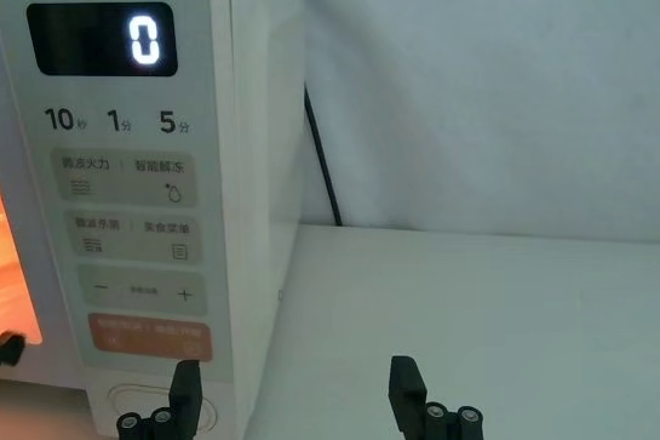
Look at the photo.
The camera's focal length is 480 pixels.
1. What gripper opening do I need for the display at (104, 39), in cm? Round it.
2cm
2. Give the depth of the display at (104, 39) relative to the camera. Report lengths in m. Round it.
0.16m
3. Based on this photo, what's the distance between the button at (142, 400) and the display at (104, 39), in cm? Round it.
17cm
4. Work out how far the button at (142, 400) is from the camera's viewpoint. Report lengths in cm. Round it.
23cm
